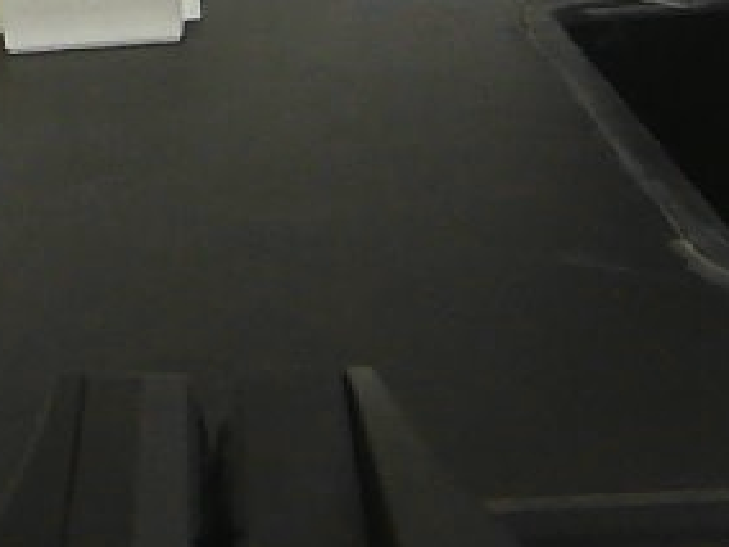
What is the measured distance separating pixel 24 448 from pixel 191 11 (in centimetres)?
55.0

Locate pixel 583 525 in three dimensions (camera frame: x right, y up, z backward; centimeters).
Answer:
(6.9, -7.9, -43.5)

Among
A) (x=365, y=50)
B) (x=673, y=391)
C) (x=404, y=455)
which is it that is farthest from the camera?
(x=365, y=50)

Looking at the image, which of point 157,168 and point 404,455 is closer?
point 404,455

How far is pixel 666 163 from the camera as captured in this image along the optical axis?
0.668 metres

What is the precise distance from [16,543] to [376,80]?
0.731 metres

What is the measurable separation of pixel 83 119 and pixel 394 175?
220mm

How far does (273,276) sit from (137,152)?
180 millimetres

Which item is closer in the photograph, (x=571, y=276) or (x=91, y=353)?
(x=91, y=353)

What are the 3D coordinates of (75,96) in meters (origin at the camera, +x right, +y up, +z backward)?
(-0.189, 0.115, -0.815)

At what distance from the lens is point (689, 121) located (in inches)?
37.76

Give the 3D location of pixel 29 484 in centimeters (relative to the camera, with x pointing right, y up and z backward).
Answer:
(-2.7, -1.7, -10.2)

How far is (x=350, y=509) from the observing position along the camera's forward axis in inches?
4.03

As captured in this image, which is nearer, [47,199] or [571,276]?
[571,276]

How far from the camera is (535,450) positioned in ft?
1.499

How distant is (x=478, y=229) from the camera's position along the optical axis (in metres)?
0.611

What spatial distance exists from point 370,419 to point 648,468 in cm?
35.1

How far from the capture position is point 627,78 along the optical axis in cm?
94.0

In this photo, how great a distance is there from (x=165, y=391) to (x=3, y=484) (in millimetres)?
356

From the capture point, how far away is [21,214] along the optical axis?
0.647 metres

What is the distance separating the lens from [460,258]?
0.585 meters

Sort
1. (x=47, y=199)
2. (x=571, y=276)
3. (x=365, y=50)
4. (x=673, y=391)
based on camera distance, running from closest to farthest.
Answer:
1. (x=673, y=391)
2. (x=571, y=276)
3. (x=47, y=199)
4. (x=365, y=50)

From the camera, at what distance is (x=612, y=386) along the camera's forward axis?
19.31 inches
